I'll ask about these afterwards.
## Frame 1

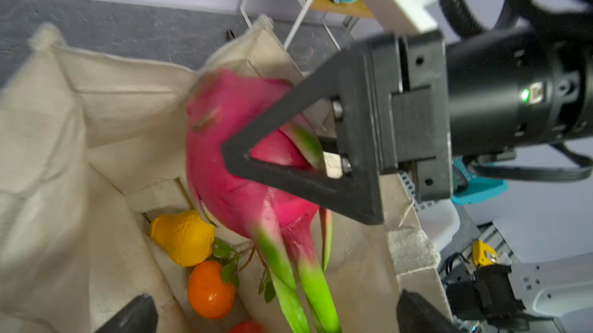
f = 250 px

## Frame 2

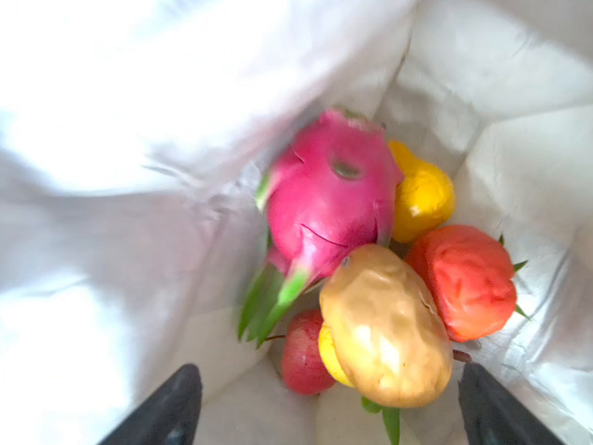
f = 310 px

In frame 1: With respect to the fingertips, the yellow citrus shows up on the left side of the frame.
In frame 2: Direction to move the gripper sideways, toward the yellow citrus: right.
